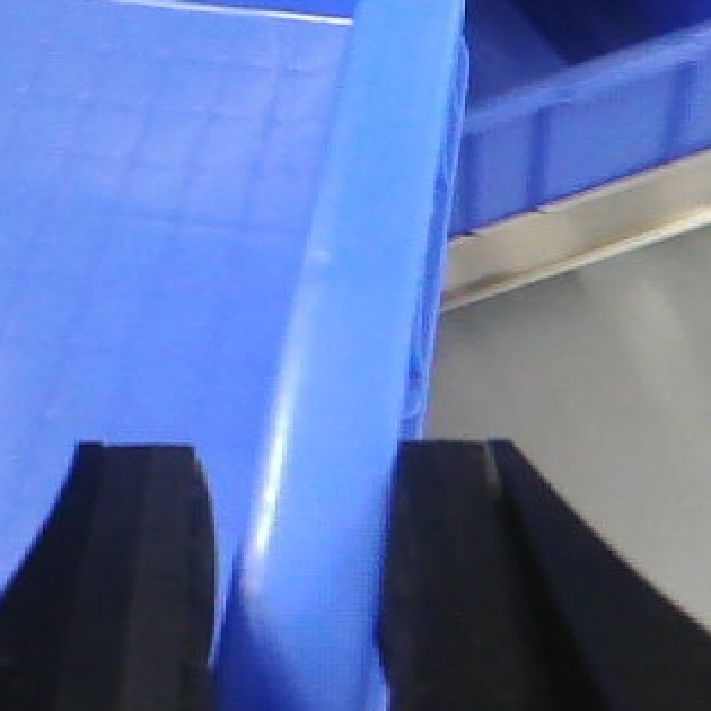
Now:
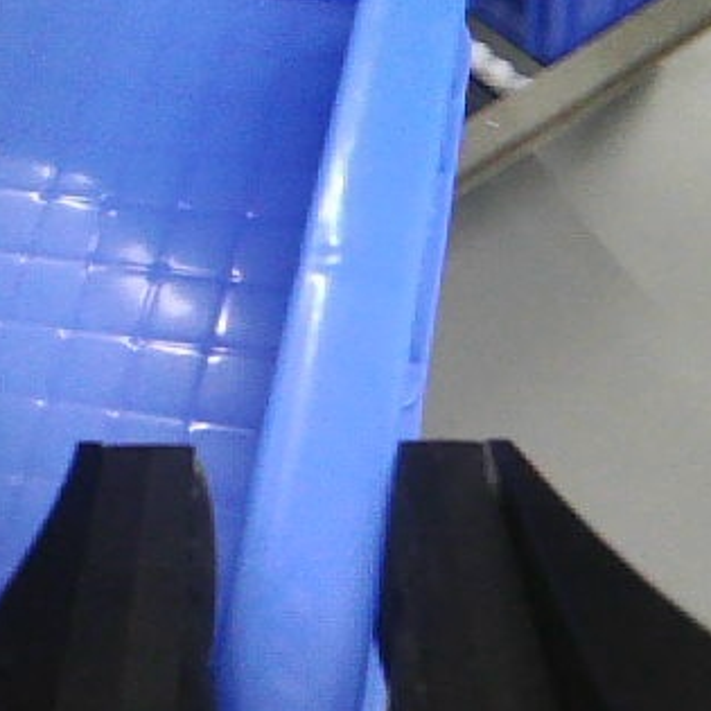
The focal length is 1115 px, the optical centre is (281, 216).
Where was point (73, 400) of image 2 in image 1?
[65, 402]
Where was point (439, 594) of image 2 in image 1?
on the gripper
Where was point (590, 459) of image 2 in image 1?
[590, 459]
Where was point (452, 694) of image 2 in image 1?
on the gripper
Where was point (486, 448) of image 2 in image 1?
on the gripper
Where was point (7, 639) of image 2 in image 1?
on the gripper
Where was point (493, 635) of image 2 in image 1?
on the gripper
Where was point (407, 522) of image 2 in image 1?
on the gripper
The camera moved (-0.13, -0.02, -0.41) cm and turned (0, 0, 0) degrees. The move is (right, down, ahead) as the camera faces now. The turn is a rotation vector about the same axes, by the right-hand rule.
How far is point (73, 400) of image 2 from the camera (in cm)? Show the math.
Same point in image 1: (65, 402)
Lens distortion: small
Without the rotation = (65, 402) rotated by (0, 0, 0) degrees = (65, 402)
Parallax in x = 65 − 73 = -8 px, too small to triangulate
Depth by eye ≈ 30.0 cm
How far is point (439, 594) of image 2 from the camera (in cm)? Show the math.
Same point in image 1: it moves with the camera, so can't triangulate
Depth by eye ≈ 9.5 cm
